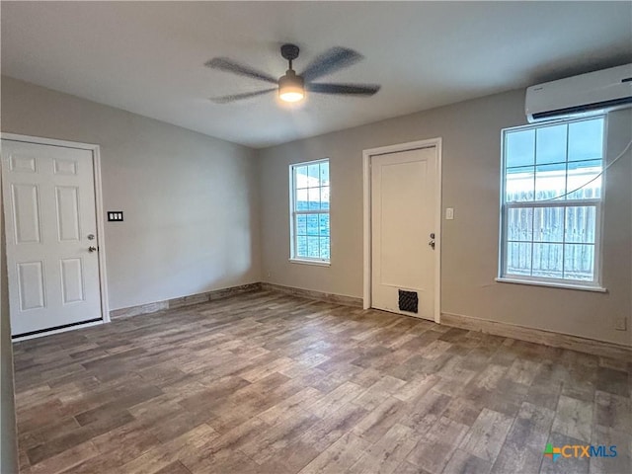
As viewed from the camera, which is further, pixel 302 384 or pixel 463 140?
pixel 463 140

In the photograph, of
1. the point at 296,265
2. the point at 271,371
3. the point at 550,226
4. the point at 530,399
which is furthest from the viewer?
the point at 296,265

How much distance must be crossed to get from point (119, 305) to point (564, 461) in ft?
14.6

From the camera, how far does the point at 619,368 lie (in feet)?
8.75

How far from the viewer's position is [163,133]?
4566 millimetres

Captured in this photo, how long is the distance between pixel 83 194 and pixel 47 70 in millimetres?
1295

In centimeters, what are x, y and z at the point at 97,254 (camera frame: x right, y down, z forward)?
(-260, 21, 407)

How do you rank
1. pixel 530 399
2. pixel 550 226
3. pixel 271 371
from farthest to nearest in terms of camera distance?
pixel 550 226
pixel 271 371
pixel 530 399

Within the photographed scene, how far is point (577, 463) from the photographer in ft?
5.59

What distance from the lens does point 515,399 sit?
2.27 meters

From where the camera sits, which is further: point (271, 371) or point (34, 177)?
point (34, 177)

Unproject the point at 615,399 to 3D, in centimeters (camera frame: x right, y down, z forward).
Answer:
(196, 106, 224)

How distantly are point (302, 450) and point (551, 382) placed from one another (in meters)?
1.89

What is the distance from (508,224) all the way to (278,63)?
266 cm

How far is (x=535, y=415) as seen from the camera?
209 centimetres

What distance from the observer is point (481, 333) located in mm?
3506

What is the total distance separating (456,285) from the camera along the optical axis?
3.72 m

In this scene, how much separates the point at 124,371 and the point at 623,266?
4165 millimetres

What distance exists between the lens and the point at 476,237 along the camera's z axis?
11.7 ft

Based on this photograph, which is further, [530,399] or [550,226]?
[550,226]

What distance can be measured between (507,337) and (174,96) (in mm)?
4272

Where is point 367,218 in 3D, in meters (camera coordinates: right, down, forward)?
(0.67, -0.24, 4.43)

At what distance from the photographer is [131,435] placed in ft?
6.40
